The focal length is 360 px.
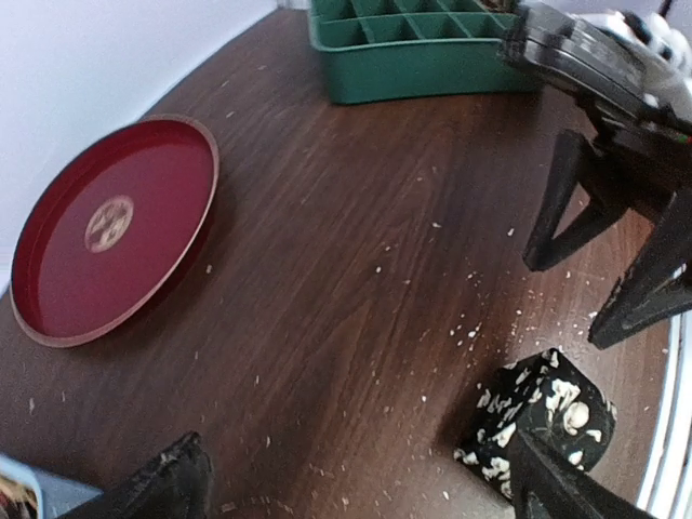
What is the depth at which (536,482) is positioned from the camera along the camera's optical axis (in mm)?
76

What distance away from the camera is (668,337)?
0.803ft

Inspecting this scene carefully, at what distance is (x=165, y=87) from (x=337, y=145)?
0.35 meters

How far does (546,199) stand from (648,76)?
9.3 cm

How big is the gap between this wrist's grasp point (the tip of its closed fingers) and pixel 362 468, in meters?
0.16

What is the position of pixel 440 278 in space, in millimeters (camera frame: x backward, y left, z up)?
(-289, -68, -7)

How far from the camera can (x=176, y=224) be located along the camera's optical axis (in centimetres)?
32.9

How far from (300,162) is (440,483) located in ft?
1.04

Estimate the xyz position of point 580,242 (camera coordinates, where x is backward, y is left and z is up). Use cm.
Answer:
(-18.5, -13.1, 1.6)

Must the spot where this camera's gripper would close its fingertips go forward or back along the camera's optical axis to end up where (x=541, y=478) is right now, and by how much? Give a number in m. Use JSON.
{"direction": "back", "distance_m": 0.019}

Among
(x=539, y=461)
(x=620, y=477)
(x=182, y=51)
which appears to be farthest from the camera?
(x=182, y=51)

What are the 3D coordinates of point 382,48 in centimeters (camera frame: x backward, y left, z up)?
(-32.1, -2.6, 22.4)

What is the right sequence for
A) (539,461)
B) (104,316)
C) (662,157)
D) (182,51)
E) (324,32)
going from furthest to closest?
(182,51) → (324,32) → (104,316) → (662,157) → (539,461)

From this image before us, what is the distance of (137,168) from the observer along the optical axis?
0.38 meters

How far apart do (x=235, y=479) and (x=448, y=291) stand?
8.60 inches

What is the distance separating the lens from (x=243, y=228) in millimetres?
325

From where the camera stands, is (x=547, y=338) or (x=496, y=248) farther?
(x=496, y=248)

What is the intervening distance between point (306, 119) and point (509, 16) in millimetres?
325

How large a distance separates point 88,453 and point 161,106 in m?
0.46

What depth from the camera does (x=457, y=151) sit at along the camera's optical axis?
13.95 inches

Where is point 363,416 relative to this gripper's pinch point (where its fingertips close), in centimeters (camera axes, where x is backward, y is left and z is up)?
(-15.0, -0.4, -5.2)

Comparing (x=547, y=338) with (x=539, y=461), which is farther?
(x=547, y=338)

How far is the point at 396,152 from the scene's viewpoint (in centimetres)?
35.7

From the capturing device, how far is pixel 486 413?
0.23 metres

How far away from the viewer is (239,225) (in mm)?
327

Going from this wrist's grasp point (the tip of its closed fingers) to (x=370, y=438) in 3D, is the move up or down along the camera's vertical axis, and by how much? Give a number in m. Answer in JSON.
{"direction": "down", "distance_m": 0.065}

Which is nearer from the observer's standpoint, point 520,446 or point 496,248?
point 520,446
